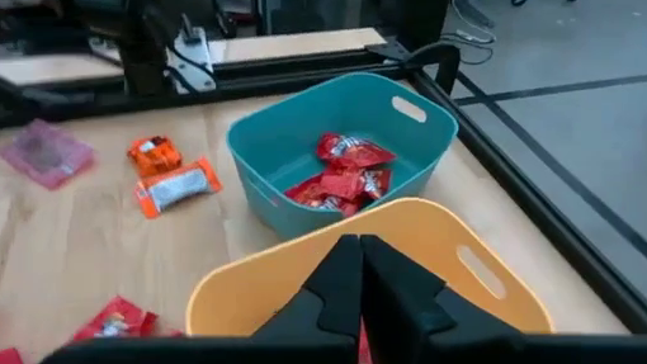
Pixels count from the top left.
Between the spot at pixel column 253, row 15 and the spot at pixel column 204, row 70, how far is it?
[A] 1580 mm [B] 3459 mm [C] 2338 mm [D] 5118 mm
C
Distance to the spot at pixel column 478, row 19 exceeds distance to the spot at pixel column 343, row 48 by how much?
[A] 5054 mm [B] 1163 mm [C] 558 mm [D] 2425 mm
D
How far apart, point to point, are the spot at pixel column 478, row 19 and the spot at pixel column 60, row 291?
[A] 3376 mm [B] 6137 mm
A
